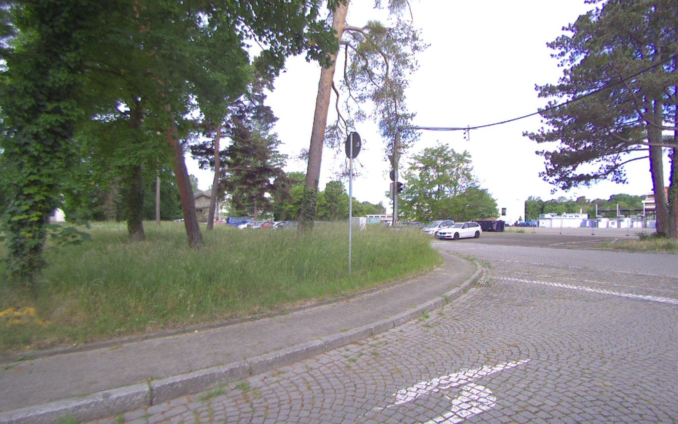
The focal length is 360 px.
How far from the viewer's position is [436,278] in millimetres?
9149

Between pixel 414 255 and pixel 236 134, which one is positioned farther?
pixel 236 134

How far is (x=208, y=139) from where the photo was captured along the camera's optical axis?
1167 inches

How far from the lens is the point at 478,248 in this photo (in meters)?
19.1

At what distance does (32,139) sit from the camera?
503 cm

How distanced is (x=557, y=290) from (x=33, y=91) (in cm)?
992

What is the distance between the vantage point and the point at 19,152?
5.07 meters

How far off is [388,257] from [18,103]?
7.81m

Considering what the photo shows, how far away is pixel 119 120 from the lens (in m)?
16.4

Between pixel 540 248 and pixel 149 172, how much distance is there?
19.2m

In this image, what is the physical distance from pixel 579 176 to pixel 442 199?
1438cm

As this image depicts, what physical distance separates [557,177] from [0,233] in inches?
1274

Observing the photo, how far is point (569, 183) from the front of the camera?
28.8m

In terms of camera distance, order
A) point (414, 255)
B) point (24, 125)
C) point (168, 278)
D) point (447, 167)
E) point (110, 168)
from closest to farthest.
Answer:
point (24, 125) → point (168, 278) → point (414, 255) → point (110, 168) → point (447, 167)

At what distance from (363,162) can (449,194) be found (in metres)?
27.5

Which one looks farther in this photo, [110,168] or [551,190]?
[551,190]

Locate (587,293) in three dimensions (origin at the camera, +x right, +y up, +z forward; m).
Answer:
(5.26, -1.65, 7.61)

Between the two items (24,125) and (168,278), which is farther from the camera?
(168,278)

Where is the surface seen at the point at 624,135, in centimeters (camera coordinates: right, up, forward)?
(1777, 455, 2258)

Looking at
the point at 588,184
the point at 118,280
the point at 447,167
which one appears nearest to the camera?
the point at 118,280

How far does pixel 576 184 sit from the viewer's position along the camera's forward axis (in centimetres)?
2914

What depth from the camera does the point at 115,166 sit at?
46.7 ft

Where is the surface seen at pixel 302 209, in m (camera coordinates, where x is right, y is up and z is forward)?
(-1.43, 0.07, 14.39)
